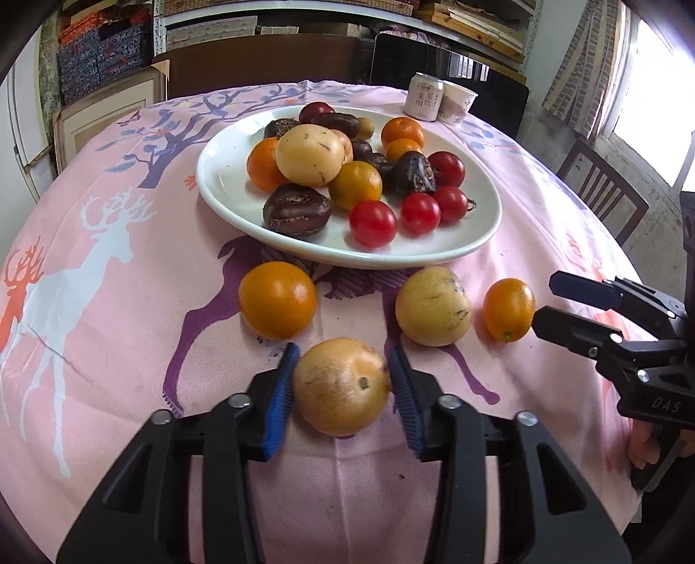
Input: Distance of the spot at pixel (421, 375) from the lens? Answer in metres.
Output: Roughly 0.093 meters.
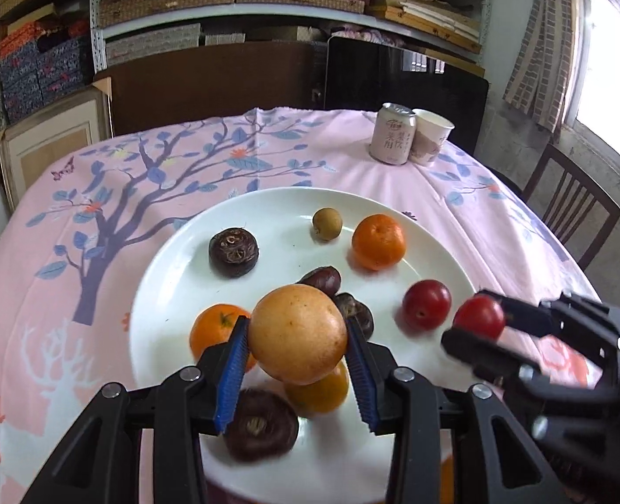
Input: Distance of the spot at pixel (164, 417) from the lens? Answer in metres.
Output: Roughly 0.053 meters.
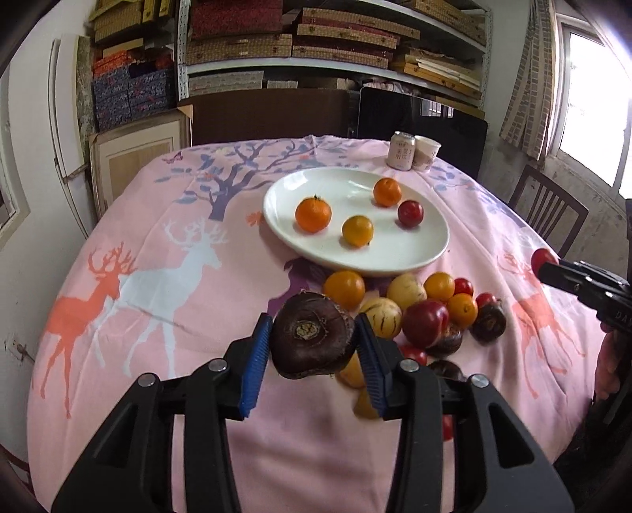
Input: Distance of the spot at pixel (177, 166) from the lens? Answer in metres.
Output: Roughly 0.491 meters.
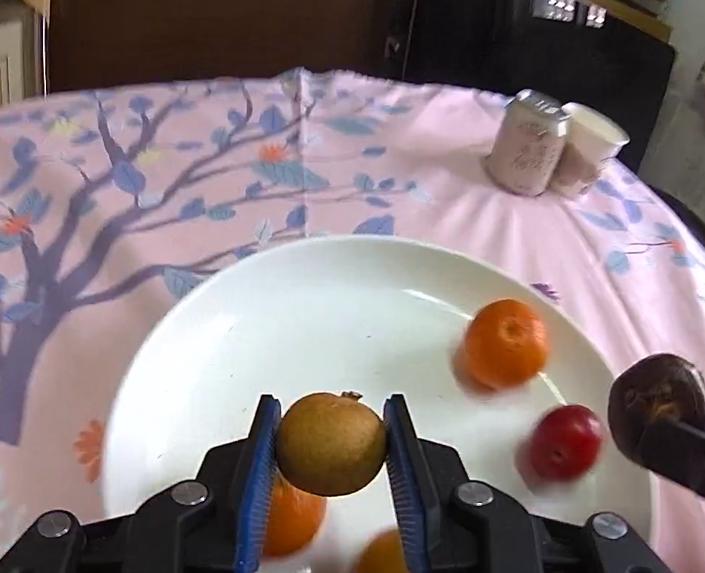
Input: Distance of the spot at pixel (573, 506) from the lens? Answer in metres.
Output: Roughly 0.188 meters.
